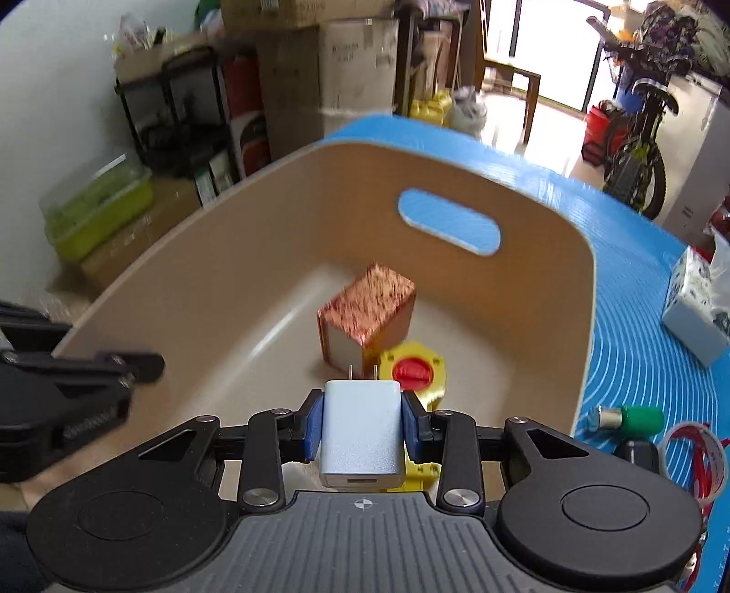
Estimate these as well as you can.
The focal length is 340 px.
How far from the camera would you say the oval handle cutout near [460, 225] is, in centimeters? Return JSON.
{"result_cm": 36.3}
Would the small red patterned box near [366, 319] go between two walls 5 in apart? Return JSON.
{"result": true}
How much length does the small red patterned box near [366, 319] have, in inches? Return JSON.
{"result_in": 3.2}
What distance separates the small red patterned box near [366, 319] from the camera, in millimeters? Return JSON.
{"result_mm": 212}
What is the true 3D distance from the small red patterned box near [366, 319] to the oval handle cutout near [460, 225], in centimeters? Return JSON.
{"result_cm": 21.4}
